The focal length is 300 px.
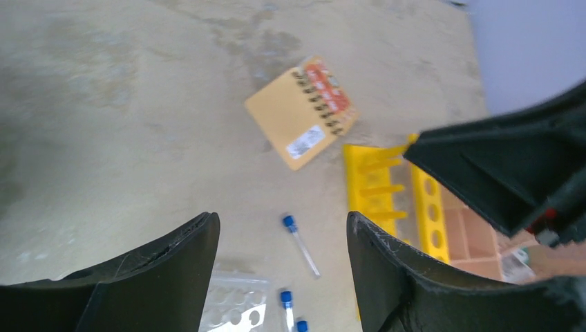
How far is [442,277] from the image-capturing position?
69mm

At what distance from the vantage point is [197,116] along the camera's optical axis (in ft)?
1.050

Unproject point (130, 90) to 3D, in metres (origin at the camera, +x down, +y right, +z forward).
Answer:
(-0.076, -0.164, 0.289)

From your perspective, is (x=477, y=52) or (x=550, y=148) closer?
(x=550, y=148)

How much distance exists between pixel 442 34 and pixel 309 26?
36.2 centimetres

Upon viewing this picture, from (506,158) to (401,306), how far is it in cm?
14.2

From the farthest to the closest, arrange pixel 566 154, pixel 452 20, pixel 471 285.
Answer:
pixel 452 20, pixel 566 154, pixel 471 285

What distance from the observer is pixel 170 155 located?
29.9cm

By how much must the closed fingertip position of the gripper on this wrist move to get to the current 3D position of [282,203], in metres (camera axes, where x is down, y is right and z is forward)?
(0.016, -0.010, 0.209)

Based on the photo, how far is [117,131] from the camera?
0.277m

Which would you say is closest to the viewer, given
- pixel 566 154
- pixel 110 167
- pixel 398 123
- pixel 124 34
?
pixel 566 154

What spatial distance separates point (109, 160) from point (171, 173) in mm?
54

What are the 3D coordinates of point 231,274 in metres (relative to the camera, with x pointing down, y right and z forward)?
(0.111, -0.070, 0.312)

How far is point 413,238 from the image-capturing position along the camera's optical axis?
1.528ft

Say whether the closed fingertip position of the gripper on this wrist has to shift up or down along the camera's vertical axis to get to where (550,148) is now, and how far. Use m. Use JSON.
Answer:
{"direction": "up", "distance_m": 0.036}

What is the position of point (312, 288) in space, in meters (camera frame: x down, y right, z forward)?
(0.145, 0.019, 0.361)

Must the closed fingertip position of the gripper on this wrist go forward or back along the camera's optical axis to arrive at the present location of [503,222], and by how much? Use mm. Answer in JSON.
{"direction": "forward", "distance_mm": 25}

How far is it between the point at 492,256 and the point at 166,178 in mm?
453

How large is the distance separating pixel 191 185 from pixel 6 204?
0.141 m

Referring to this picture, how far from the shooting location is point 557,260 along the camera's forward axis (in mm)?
549

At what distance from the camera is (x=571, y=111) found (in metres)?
0.149

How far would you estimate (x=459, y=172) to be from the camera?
0.187 m

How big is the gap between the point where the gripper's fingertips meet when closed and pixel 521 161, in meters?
0.139

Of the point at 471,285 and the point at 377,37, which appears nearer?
the point at 471,285

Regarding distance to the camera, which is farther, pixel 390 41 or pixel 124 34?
pixel 390 41

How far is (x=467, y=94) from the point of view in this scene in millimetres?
641

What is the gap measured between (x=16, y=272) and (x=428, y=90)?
0.617 m
